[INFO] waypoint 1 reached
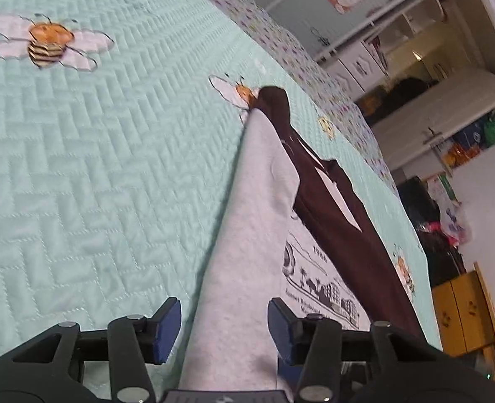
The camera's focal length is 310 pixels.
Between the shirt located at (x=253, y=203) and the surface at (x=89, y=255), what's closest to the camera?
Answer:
surface at (x=89, y=255)
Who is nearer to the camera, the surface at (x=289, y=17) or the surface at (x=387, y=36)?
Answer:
surface at (x=289, y=17)
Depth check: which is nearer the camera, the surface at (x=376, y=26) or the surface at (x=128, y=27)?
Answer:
surface at (x=128, y=27)
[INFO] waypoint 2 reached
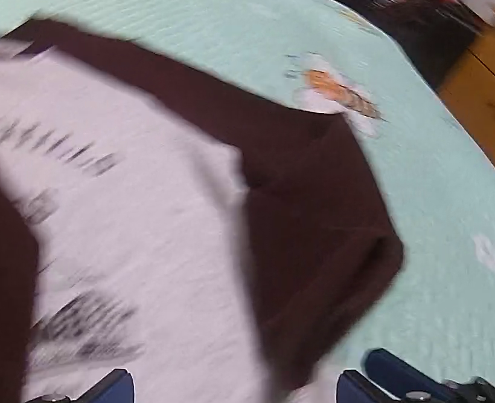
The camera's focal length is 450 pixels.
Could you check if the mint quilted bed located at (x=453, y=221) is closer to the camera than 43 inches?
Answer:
yes
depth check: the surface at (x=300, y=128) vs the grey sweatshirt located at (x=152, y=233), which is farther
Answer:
surface at (x=300, y=128)
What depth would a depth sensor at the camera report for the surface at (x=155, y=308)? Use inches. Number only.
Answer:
9.2
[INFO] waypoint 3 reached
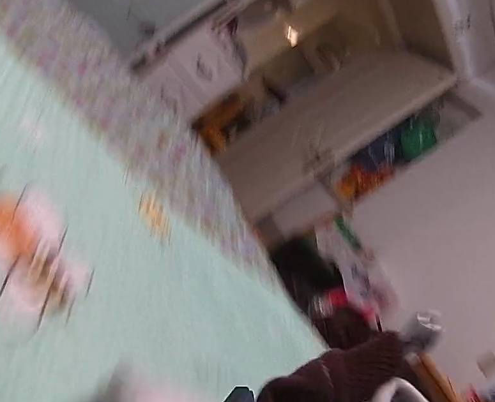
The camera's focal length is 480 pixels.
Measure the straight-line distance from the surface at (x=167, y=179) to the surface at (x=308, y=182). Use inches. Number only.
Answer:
76.0
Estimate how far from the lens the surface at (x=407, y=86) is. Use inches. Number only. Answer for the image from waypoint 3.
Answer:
113.5
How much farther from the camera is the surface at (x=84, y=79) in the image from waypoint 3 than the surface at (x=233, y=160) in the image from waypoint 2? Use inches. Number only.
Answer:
21.7
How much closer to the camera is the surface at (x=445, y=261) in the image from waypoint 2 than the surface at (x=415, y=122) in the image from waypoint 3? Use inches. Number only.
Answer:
95.1
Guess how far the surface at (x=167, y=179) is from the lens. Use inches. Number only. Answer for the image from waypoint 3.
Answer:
37.2
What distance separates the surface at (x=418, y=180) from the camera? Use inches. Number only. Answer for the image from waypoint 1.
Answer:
69.5
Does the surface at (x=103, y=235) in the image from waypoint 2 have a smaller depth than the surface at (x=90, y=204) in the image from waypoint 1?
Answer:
no
